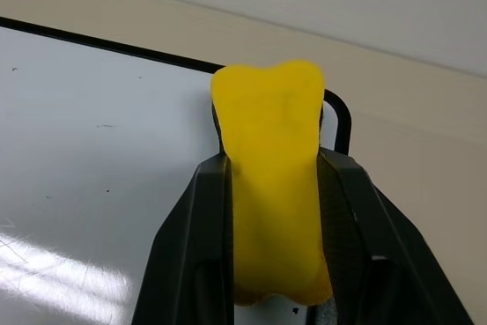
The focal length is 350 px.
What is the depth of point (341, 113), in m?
0.15
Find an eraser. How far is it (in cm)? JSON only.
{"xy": [274, 176], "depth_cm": 9.5}
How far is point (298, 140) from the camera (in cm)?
10.0
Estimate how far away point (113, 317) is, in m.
0.10
